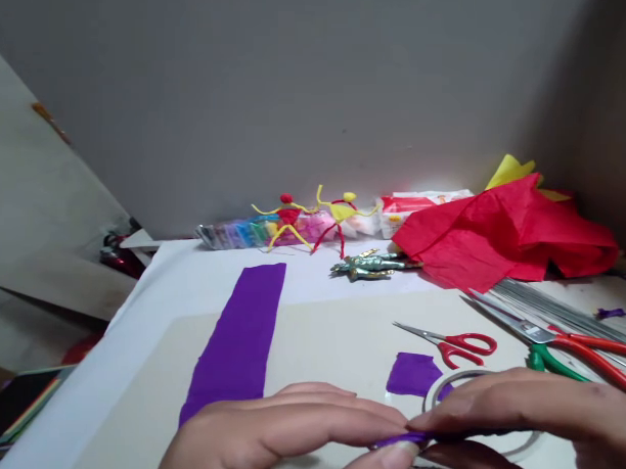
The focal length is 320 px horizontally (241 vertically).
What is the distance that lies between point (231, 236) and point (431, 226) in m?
0.34

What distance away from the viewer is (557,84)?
0.48 meters

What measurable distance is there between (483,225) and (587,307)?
19.2 cm

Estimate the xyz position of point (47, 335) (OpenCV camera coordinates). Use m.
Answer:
(-1.013, 0.531, 1.351)

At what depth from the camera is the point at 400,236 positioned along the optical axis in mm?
470

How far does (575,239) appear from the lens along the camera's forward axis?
33.4 cm

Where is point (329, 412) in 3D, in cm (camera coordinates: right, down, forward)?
(0.5, 9.0, 10.8)

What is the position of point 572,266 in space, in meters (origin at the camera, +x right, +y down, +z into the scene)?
(0.298, 0.044, 0.321)

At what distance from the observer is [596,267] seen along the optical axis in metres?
0.31

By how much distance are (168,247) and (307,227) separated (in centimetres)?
28.3

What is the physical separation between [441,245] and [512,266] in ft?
0.34

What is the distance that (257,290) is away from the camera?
44.0cm

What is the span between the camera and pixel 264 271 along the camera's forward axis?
496 mm

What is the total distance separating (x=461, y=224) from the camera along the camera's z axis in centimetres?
43.6

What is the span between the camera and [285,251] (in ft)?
1.83

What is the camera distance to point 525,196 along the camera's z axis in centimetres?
38.9

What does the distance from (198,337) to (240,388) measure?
0.357ft

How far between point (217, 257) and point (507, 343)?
0.48 m
